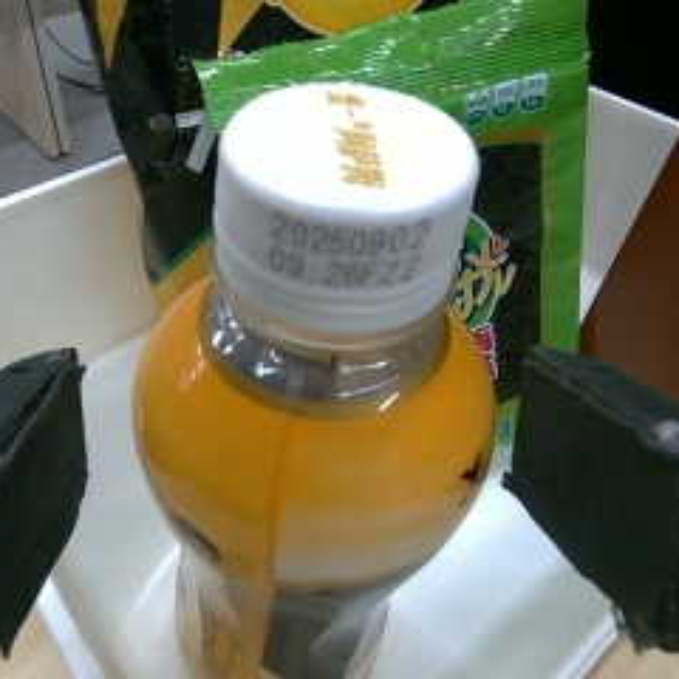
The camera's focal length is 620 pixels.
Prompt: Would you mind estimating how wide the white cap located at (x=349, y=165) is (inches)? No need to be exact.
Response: 1 inch

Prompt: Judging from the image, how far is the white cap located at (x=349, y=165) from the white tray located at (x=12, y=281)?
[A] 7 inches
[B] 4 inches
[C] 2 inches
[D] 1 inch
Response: [A] 7 inches

